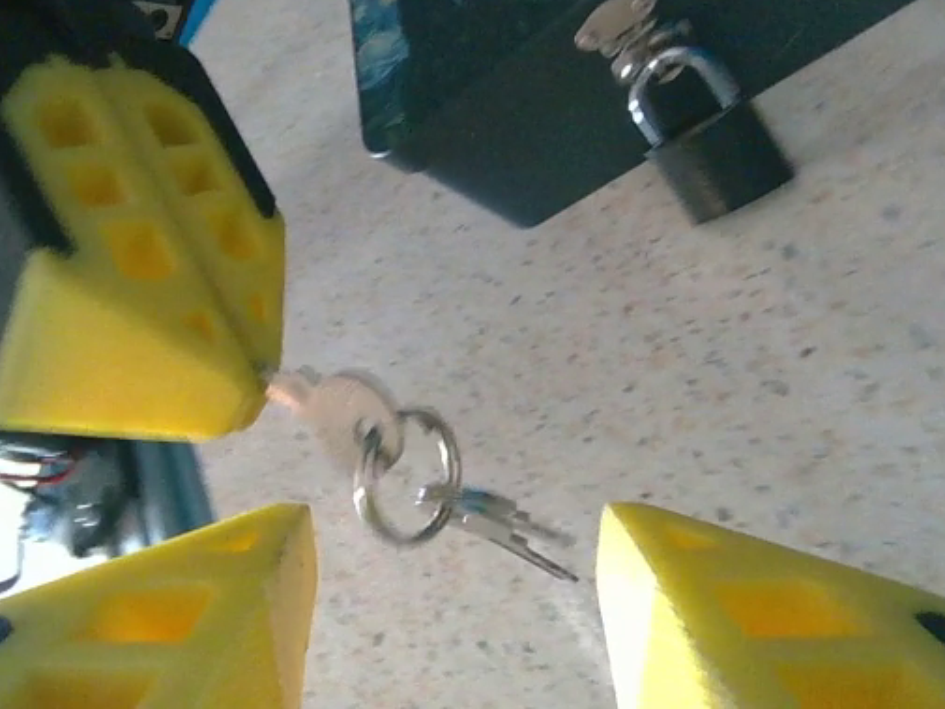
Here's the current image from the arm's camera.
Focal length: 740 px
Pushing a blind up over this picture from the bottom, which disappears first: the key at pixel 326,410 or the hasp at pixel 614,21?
the key

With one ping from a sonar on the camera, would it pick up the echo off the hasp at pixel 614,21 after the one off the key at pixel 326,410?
yes

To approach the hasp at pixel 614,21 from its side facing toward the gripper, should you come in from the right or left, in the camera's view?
left

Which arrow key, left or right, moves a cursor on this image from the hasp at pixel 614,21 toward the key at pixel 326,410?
left

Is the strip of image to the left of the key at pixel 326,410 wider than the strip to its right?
no

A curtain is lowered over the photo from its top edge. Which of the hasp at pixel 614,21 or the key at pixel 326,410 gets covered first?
the hasp

